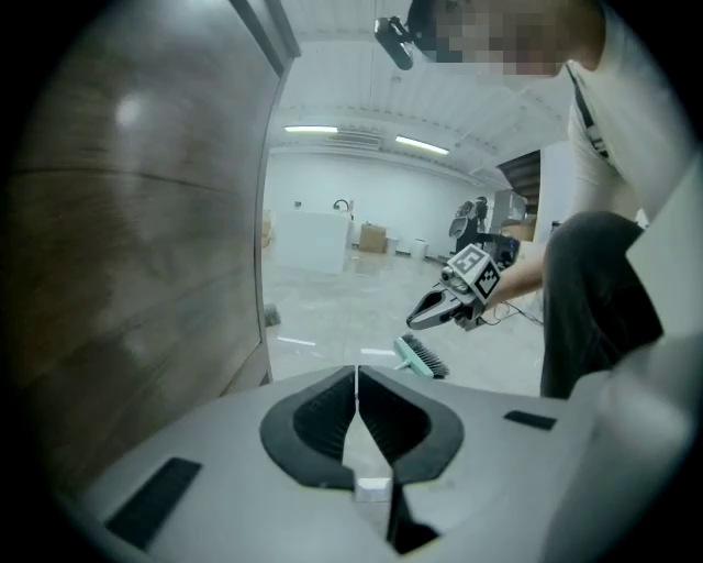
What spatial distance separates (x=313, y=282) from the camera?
1307 millimetres

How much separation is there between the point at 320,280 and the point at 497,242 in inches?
112.39

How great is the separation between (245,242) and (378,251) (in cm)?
396.1

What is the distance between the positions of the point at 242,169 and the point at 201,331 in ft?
0.638

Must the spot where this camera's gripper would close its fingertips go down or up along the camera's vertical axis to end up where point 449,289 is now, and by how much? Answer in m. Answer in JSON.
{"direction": "up", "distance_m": 0.037}

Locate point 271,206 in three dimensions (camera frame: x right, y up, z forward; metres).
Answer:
(-2.357, 2.206, 4.334)

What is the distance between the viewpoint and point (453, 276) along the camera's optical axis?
0.969 ft

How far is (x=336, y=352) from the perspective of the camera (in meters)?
0.588

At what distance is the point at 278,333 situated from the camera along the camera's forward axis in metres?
0.633

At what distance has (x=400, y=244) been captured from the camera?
4.551m

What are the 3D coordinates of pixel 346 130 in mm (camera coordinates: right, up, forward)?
(-140, 3533, 3079)

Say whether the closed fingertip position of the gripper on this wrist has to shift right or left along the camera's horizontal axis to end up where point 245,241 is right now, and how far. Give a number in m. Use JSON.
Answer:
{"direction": "left", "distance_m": 0.157}

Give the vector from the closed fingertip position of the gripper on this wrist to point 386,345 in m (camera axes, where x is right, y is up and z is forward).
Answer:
(0.133, -0.217, 0.554)

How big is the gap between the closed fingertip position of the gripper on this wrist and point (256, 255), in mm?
225

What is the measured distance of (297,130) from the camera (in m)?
2.910

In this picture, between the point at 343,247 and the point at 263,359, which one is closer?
the point at 263,359

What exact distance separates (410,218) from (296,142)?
382.8cm

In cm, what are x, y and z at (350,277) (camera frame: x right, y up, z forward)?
(-1.5, 3.7, 157.5)

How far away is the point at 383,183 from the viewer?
4077 mm

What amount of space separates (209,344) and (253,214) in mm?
180

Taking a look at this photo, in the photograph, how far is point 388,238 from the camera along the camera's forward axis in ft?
13.630

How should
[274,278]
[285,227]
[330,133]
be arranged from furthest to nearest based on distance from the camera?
[330,133] > [285,227] > [274,278]

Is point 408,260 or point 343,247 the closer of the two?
point 343,247

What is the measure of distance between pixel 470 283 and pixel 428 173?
515.6 centimetres

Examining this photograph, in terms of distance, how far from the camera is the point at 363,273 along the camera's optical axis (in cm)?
179.9

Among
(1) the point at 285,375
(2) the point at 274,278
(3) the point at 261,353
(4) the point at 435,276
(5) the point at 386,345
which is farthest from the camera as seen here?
(4) the point at 435,276

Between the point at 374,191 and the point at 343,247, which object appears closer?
the point at 343,247
